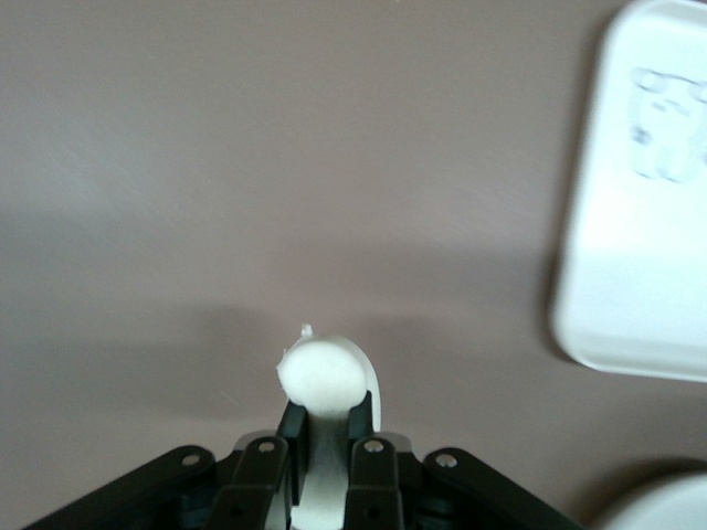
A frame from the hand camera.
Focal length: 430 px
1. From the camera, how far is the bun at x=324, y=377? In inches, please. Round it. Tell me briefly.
Around 6 inches.
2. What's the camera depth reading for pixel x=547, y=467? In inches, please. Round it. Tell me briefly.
Maybe 11 inches.
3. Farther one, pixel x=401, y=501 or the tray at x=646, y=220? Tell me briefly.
The tray at x=646, y=220 is further.
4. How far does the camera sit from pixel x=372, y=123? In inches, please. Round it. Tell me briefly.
9 inches or so.
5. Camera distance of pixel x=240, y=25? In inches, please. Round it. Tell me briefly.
It's about 9 inches away.
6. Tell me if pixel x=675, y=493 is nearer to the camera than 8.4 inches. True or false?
False.
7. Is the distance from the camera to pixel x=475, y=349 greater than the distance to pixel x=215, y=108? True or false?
True.
